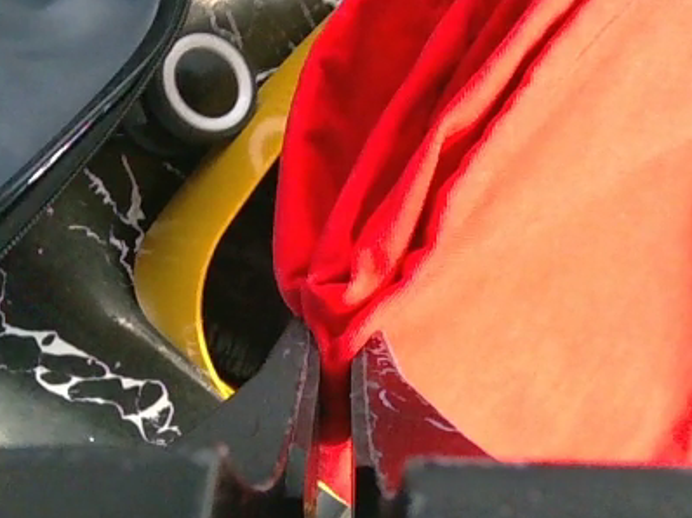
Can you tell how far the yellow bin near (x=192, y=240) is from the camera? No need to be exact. The yellow bin near (x=192, y=240) sits 28 cm from the camera.
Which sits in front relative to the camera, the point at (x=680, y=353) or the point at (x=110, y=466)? Comparing the point at (x=680, y=353) with the point at (x=110, y=466), the nearer to the camera is the point at (x=110, y=466).
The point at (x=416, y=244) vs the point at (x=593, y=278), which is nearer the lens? In this photo, of the point at (x=416, y=244) and the point at (x=593, y=278), the one closer to the camera is the point at (x=416, y=244).
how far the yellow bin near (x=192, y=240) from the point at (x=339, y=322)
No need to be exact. distance from the yellow bin near (x=192, y=240) to the point at (x=339, y=322) is roughly 16 cm
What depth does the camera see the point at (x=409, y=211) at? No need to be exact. The distance between the lens and the point at (x=409, y=211) is 13 cm.
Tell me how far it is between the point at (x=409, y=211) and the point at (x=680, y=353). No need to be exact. Taking depth into account, the point at (x=409, y=211) and the point at (x=680, y=353) are 20 cm apart.
